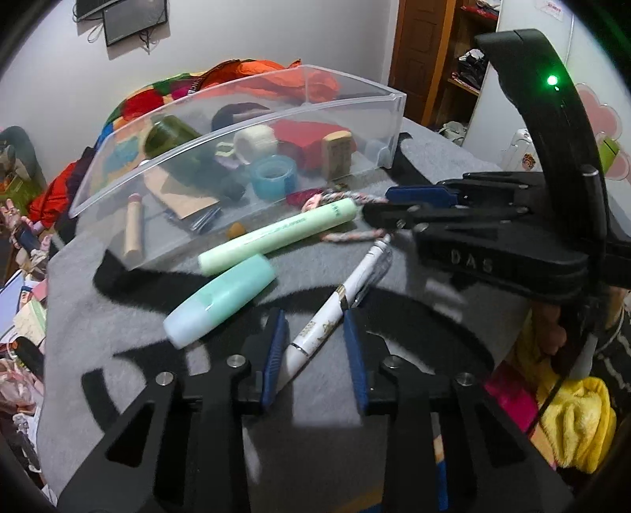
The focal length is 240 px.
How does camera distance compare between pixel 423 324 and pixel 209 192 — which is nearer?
pixel 423 324

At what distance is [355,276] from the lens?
5.15 inches

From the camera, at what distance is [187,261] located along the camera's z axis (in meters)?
0.15

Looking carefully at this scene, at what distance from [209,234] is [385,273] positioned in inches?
4.94

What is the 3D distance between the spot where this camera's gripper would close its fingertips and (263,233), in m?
0.06

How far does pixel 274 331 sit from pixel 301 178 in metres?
0.12

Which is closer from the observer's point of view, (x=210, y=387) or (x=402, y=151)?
(x=210, y=387)

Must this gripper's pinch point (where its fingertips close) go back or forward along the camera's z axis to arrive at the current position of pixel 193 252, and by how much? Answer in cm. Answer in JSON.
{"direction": "forward", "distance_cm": 2.5}

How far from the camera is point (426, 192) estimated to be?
155 millimetres

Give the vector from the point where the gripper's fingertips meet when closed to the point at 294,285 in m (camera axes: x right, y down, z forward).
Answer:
(-0.013, -0.017, 0.010)

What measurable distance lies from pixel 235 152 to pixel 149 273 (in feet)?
0.34

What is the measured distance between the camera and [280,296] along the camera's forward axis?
0.444ft

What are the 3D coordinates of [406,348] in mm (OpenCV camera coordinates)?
(47, 49, 114)

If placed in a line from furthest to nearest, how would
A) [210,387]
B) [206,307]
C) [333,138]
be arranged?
[333,138]
[206,307]
[210,387]

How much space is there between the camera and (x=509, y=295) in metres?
0.13

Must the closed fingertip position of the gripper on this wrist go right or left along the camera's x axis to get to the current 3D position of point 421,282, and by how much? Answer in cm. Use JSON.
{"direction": "right", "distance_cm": 6.5}

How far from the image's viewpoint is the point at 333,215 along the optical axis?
15.1cm

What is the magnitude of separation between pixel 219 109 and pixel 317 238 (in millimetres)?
203

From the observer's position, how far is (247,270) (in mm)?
132

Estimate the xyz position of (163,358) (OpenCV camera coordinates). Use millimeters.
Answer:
(-87, 59, 109)

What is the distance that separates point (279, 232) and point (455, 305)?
0.12 metres

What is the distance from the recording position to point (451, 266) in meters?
0.09

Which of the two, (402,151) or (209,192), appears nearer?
(209,192)

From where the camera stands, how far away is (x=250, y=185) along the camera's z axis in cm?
15.7

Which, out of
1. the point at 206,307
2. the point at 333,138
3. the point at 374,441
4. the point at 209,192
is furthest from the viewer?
the point at 333,138

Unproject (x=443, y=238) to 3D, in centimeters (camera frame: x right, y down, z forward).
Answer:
(5.1, -0.6, 8.8)

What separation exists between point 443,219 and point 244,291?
0.356ft
